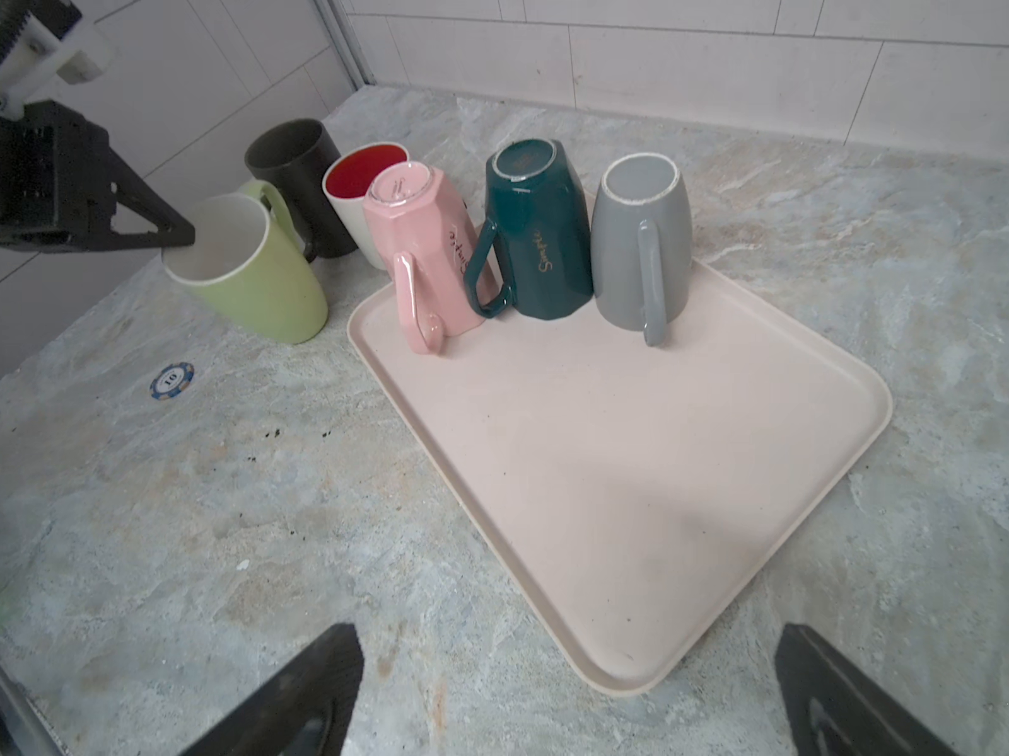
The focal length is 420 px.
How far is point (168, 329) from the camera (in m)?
0.455
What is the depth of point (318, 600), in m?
0.288
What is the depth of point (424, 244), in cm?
31.0
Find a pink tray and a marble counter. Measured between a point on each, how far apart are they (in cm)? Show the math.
Pink tray: at (604, 489), depth ≈ 29.2 cm
Marble counter: at (963, 329), depth ≈ 31.4 cm
Difference across the image ≈ 29.0 cm
Depth difference = 31.4 − 29.2 = 2.2 cm
Straight-line distance = √(difference across the image² + depth difference²) = √(29.0² + 2.2²) = 29.1 cm
